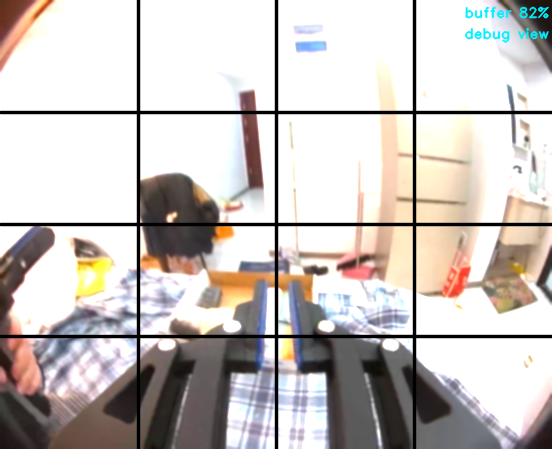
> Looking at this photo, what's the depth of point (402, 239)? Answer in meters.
1.11 m
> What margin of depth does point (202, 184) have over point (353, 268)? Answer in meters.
1.35 m
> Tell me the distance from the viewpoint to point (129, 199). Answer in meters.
1.67 m
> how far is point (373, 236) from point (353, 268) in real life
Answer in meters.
0.33 m
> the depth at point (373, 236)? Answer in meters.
1.61 m
